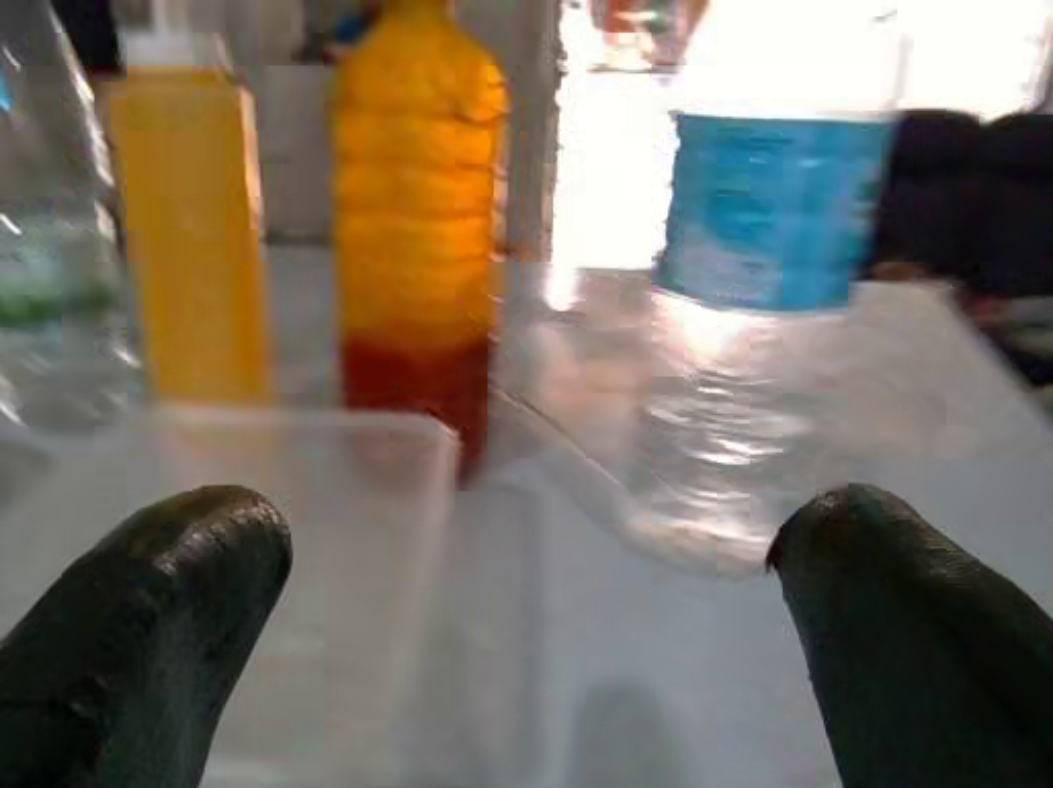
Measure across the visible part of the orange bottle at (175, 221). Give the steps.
Physical size ≈ 5.1 cm
Edge pixels: (126, 225), (261, 214)
Size in the image = √((261 − 126)² + (225 − 214)²) = 135 px
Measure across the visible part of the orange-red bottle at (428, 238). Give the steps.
Physical size ≈ 6.0 cm
Edge pixels: (335, 233), (501, 242)
Size in the image = √((501 − 335)² + (242 − 233)²) = 166 px
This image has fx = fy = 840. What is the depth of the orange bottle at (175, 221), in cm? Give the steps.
Depth = focal length × physical size ÷ size in the image = 840 × 5.1 ÷ 135 = 31.7 cm
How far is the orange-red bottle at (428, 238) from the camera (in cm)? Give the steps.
Depth = focal length × physical size ÷ size in the image = 840 × 6.0 ÷ 166 = 30.4 cm
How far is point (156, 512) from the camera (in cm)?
9.0
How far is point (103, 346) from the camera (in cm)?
37.7
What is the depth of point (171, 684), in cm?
7.1
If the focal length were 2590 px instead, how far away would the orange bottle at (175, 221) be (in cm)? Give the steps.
Depth = focal length × physical size ÷ size in the image = 2590 × 5.1 ÷ 135 = 97.8 cm
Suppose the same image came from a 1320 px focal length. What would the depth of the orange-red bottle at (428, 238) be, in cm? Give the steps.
Depth = focal length × physical size ÷ size in the image = 1320 × 6.0 ÷ 166 = 47.7 cm
